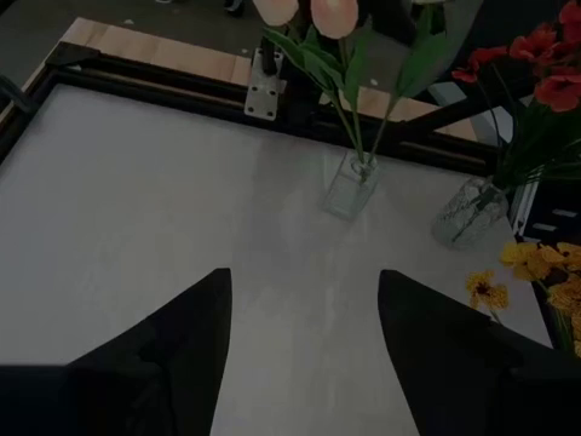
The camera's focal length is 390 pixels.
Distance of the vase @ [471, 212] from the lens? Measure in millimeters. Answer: That's 520 millimeters.
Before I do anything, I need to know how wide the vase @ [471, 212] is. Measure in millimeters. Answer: Approximately 61 millimeters.
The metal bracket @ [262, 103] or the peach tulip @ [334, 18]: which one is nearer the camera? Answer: The peach tulip sits closer.
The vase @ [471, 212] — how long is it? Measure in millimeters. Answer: Somewhere around 109 millimeters.
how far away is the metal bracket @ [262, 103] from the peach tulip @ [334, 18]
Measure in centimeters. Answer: Just about 34.7 centimeters.
